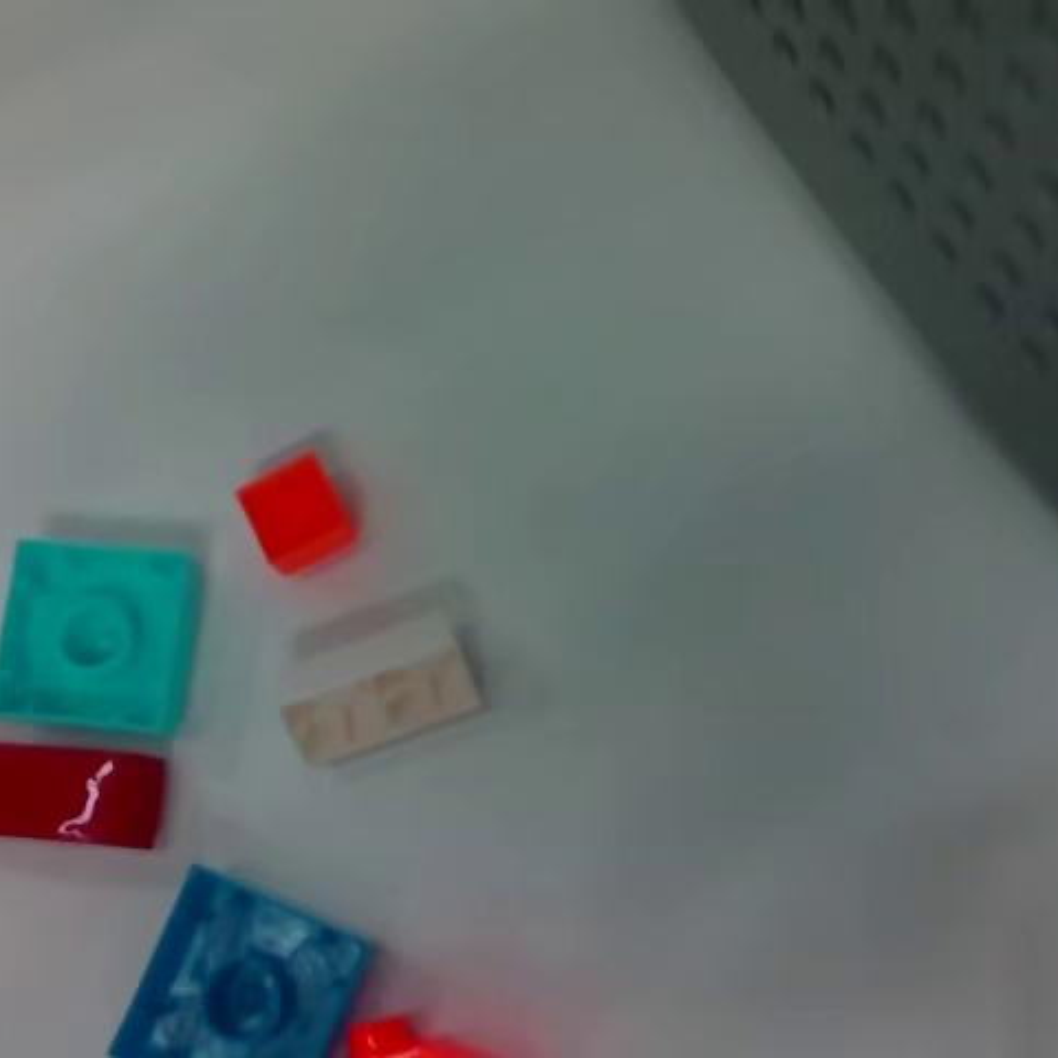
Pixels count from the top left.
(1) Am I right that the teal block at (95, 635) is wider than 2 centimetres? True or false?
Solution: true
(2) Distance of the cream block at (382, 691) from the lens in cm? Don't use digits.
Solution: twenty-three centimetres
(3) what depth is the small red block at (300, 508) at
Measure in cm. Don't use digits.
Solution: twenty-three centimetres
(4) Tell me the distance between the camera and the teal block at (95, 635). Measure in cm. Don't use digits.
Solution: twenty-three centimetres
